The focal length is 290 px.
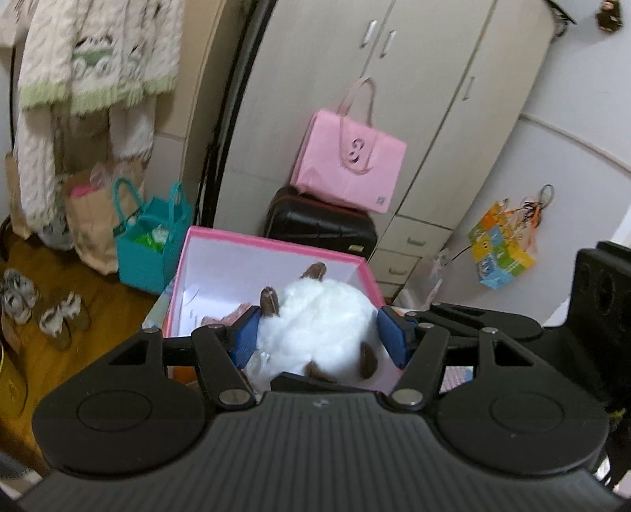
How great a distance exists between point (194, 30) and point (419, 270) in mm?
1384

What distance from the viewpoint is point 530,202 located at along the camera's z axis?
0.834 metres

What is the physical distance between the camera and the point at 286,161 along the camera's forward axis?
97.9 cm

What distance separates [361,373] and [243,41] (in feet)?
3.816

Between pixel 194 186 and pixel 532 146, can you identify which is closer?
pixel 532 146

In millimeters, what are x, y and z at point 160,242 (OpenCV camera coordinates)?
(-516, 0, 860)

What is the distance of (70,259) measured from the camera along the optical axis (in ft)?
3.060

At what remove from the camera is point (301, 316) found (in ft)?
0.464

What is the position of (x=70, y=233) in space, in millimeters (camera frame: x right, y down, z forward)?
(-855, -31, 744)

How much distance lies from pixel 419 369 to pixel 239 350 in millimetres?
68

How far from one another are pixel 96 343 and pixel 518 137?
1.832 metres

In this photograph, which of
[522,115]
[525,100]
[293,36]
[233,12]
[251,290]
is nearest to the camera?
[251,290]

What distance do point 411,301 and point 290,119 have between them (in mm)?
1011

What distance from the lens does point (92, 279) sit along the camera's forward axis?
0.925m

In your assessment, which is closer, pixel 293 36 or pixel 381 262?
pixel 293 36

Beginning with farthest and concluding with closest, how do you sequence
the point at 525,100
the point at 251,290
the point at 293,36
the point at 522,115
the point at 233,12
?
the point at 522,115 → the point at 525,100 → the point at 233,12 → the point at 293,36 → the point at 251,290

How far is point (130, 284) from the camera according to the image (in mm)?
841

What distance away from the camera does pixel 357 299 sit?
149mm

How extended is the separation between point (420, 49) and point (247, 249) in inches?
35.55

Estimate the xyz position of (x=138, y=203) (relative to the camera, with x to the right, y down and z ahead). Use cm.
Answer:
(-62.8, -13.7, 87.9)

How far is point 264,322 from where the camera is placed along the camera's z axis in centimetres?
14.0

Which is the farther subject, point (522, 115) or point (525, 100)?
point (522, 115)

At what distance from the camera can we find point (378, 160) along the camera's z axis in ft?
2.972
